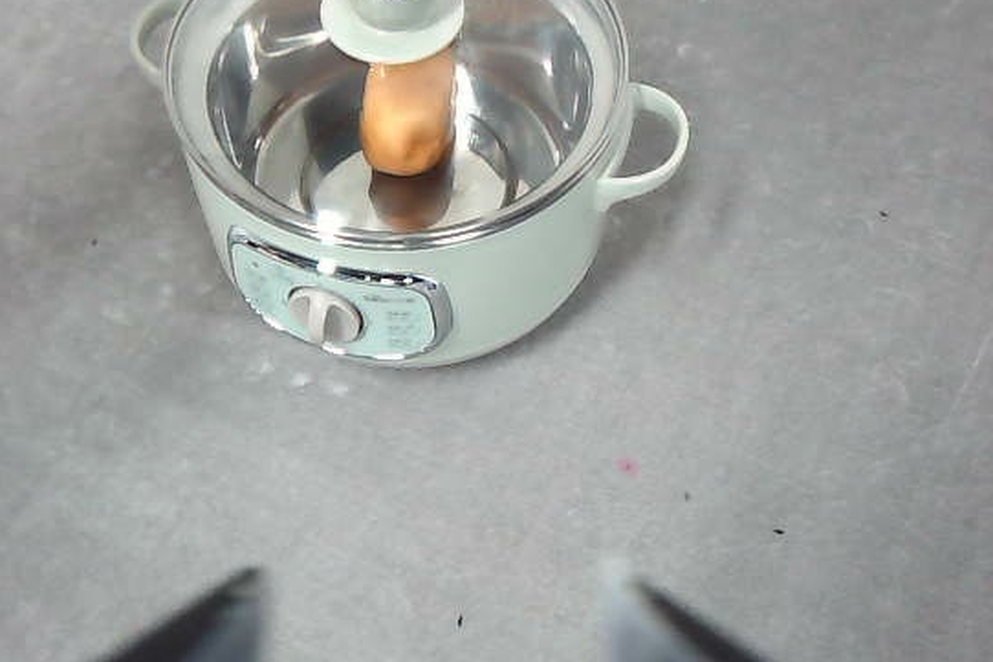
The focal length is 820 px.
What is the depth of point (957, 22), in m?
0.624
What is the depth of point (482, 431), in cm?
49.1
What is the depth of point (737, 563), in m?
0.455
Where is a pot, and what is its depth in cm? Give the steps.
Pixel: (442, 264)
Edges: (191, 177), (671, 177)
Size in the image = 671 - 191 = 480 px
True size ≈ 24.1 cm
Depth = focal length * true size / size in the image = 820 * 24.1 / 480 = 41.2 cm
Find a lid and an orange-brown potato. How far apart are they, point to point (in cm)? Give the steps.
Lid: pixel (262, 90), depth ≈ 49.8 cm
Orange-brown potato: pixel (405, 98), depth ≈ 45.0 cm
Difference across the image ≈ 9.1 cm
Depth difference = 49.8 - 45.0 = 4.8 cm
Distance = sqrt(difference across the image^2 + depth difference^2) = sqrt(9.1^2 + 4.8^2) = 10.3 cm
